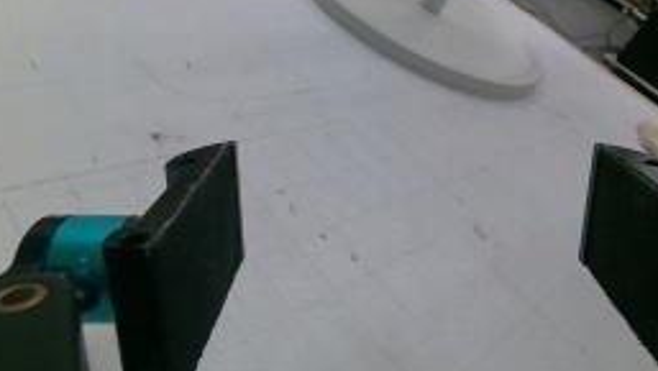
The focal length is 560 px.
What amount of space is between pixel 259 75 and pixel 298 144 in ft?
0.174

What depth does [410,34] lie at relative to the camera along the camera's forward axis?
37.5cm

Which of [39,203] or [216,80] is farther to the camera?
[216,80]

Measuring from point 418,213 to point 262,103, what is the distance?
0.292 feet

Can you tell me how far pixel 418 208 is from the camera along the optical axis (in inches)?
9.80

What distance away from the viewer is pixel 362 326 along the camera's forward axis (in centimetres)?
18.8

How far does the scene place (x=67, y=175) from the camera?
0.187 metres

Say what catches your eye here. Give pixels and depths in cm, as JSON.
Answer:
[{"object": "white gridded mat", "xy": [11, 67], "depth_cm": 21.5}]

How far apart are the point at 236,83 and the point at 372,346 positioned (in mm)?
144

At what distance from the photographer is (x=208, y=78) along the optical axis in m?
0.261

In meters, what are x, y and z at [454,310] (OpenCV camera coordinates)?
(0.047, 0.047, 0.210)

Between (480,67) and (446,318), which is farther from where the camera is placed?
(480,67)

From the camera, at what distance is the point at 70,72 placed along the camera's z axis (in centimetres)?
22.6

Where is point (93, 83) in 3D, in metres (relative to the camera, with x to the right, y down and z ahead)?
(-0.094, -0.041, 0.227)

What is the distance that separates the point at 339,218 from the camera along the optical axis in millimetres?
223

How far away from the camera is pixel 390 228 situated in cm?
23.1

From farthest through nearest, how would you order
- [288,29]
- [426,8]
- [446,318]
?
[426,8] → [288,29] → [446,318]

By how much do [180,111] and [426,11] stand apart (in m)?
0.257
